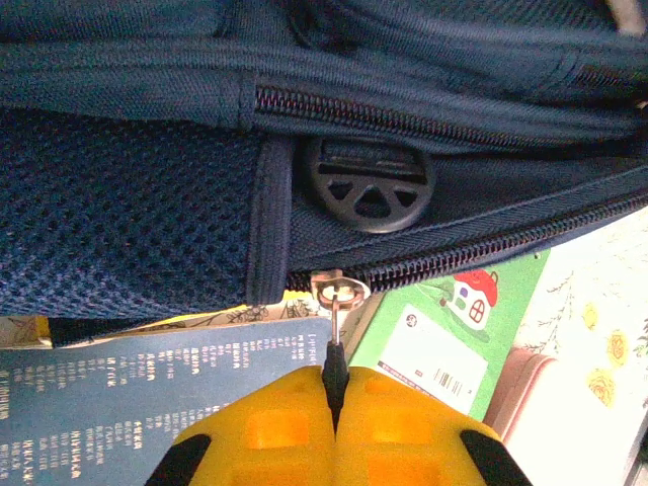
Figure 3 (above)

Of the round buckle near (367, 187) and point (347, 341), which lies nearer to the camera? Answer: The round buckle near (367, 187).
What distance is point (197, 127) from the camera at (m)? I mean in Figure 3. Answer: 0.091 m.
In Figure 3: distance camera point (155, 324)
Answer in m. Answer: 0.159 m.
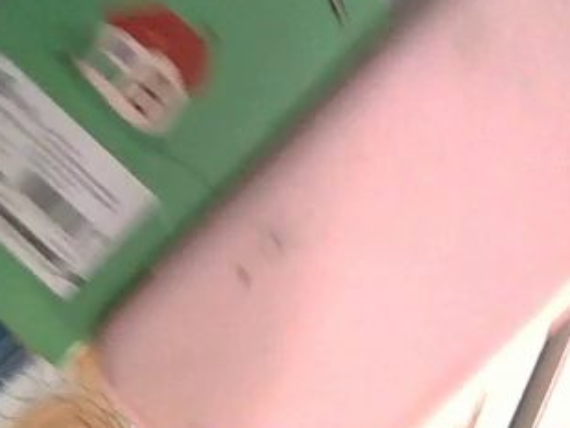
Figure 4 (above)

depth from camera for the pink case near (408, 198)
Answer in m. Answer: 0.207 m.
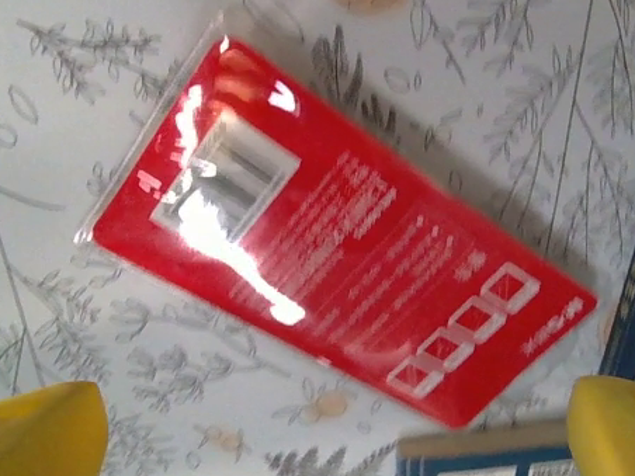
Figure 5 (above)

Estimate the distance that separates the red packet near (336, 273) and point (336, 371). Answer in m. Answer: 0.050 m.
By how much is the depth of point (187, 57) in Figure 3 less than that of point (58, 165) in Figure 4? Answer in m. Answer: 0.124 m.
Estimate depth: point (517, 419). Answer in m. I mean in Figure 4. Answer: 0.240 m.
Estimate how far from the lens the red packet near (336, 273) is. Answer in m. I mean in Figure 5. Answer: 0.179 m.
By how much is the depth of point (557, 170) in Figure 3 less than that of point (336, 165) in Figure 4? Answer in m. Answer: 0.101 m.
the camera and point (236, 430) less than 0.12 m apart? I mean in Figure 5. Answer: No.
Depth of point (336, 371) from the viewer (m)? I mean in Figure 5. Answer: 0.210 m.
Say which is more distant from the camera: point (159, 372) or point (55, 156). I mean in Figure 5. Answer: Point (159, 372).
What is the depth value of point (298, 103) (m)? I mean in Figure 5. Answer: 0.151 m.
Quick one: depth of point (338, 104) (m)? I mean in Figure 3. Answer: 0.090 m.
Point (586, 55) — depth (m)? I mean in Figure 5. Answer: 0.162 m.
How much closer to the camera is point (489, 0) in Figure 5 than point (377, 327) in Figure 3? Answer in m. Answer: 0.046 m.
